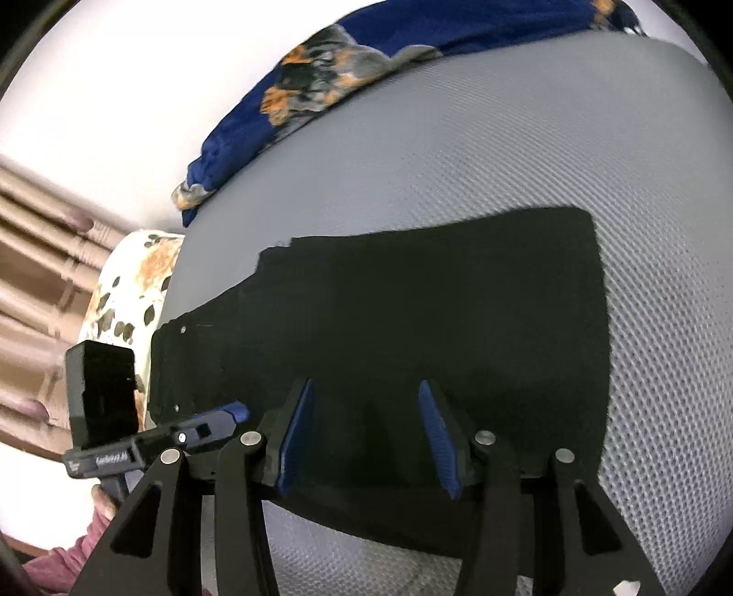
Q1. Which is the more faraway one, the spot at pixel (443, 525) or the blue floral blanket near (330, 92)?
A1. the blue floral blanket near (330, 92)

Q2. Which object has the greater depth, the floral pillow or the spot at pixel (330, 290)?
A2. the floral pillow

Q3. What depth would a depth sensor at the camera report for the spot at pixel (416, 192) in mm? Roughly is fine.
A3. 214 millimeters

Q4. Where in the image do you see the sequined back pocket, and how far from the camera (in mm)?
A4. sequined back pocket not found

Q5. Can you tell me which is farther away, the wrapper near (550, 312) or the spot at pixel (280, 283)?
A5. no wrapper visible

Q6. Would you say the spot at pixel (234, 261) sits under 240 millimeters away from the camera? Return a boolean.
A6. false

